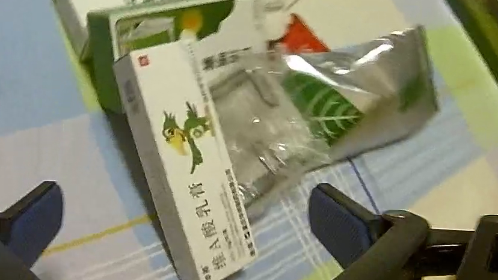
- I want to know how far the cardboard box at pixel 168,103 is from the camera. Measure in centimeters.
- 21.0 cm or so.
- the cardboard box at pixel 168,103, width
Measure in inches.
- Best guess: 1.6 in.
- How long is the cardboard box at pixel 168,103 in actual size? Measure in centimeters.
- My estimate is 11.8 cm.
